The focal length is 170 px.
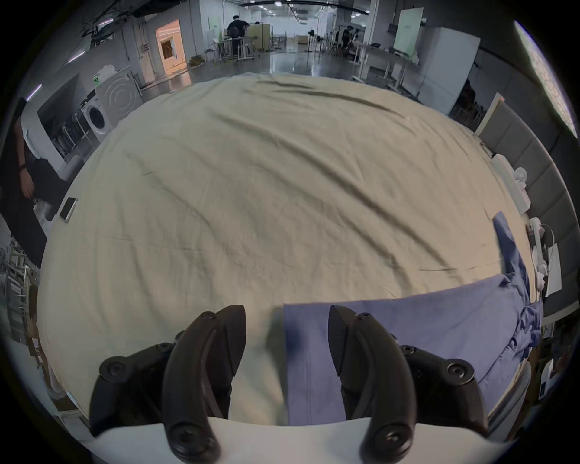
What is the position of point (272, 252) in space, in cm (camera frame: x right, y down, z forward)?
(-1.7, 1.9, 16.1)

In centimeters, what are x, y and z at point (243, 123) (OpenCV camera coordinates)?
(-8.5, -20.3, 26.9)

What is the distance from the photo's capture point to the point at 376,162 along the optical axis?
229 mm

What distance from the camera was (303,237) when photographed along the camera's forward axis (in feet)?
0.554

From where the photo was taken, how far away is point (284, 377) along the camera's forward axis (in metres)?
0.111

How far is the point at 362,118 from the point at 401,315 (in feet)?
1.238

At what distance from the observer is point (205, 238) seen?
166mm

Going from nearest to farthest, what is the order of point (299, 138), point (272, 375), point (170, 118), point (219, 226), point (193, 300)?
point (272, 375), point (193, 300), point (219, 226), point (299, 138), point (170, 118)

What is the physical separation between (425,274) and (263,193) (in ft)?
0.689

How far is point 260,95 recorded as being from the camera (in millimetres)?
344

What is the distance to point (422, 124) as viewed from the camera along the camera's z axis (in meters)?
0.345

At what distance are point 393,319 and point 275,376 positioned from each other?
0.125 metres

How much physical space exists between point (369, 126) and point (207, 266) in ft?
1.230

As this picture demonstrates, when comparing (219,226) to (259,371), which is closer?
(259,371)

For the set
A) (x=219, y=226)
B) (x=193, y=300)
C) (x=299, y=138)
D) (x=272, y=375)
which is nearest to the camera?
(x=272, y=375)

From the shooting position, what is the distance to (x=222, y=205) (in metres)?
0.184

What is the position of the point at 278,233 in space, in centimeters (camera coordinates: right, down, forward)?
(-1.1, 0.0, 17.0)

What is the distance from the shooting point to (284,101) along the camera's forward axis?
0.321 metres

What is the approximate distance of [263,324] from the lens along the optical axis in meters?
0.132

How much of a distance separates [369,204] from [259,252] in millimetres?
138

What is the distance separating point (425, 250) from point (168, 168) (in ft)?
1.248

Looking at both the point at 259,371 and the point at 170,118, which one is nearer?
the point at 259,371
